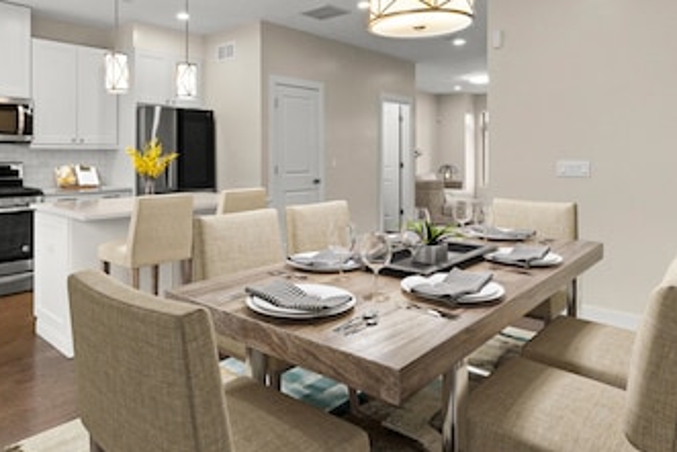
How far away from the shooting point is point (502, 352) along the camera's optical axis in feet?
10.6

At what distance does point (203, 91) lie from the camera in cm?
554

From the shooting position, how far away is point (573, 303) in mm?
2798

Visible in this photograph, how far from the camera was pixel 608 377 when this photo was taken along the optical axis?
77.1 inches

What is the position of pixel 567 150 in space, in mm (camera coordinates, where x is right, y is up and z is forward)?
(1609, 578, 3900)

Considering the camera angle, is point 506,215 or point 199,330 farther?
point 506,215

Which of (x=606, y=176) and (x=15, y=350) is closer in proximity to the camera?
(x=15, y=350)

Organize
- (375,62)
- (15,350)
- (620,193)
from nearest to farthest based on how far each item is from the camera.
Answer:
(15,350) → (620,193) → (375,62)

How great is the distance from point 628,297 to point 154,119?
13.9 ft

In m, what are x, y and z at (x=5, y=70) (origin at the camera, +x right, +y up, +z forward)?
(-3.01, 1.39, 4.09)

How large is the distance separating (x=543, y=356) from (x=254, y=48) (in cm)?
406

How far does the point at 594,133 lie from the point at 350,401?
8.49 ft

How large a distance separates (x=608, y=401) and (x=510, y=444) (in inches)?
14.0

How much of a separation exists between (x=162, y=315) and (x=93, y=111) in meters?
4.70

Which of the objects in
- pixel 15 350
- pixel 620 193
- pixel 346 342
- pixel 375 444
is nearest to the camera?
pixel 346 342

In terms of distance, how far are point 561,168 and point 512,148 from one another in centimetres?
37

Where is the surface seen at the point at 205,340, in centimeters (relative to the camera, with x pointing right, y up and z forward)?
(-25, -20, 94)

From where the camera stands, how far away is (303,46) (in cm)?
550

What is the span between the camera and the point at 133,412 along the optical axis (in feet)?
3.49

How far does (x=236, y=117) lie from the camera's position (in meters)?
5.26

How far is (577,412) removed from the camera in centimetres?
161

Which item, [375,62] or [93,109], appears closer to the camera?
[93,109]

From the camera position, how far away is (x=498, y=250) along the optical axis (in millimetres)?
2241
